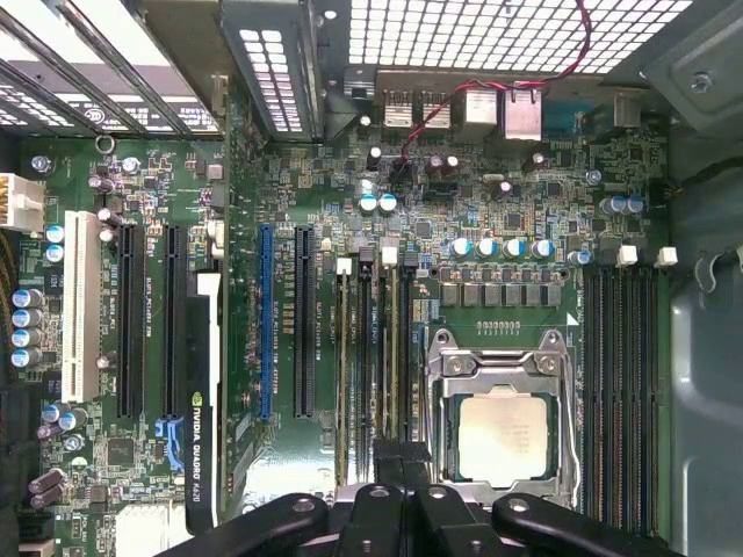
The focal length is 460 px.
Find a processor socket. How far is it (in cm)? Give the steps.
Pixel: (502, 435)
Opposite edges: (421, 417), (574, 419)
Apparent size = √((574 − 421)² + (419 − 417)²) = 153 px
True size ≈ 7.6 cm
Distance = focal length × true size ÷ apparent size = 460 × 7.6 ÷ 153 = 22.8 cm
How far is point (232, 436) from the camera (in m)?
0.16
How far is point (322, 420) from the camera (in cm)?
22.2
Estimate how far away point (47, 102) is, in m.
0.18
